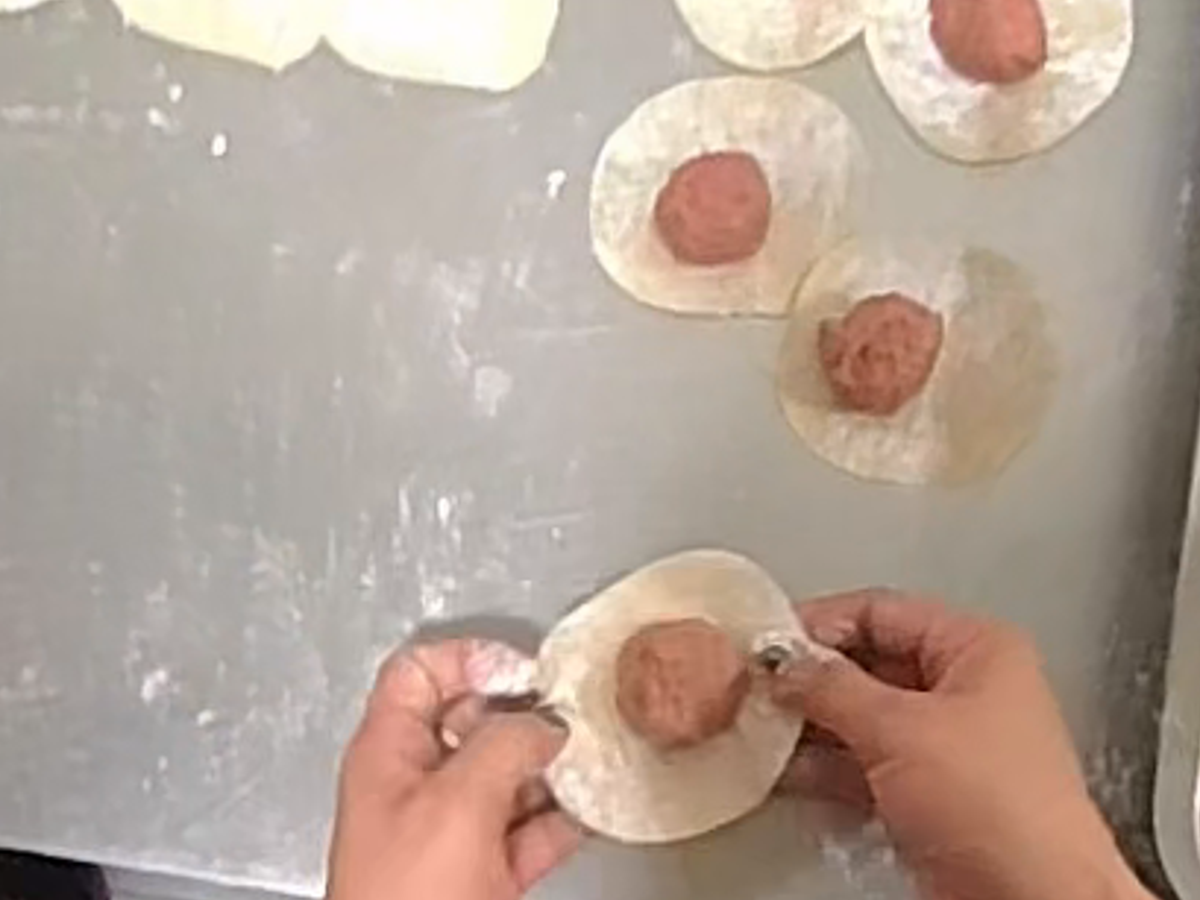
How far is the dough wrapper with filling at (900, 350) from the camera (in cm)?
51.4
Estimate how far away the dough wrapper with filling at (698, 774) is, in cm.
47.3
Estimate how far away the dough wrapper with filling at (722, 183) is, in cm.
52.1
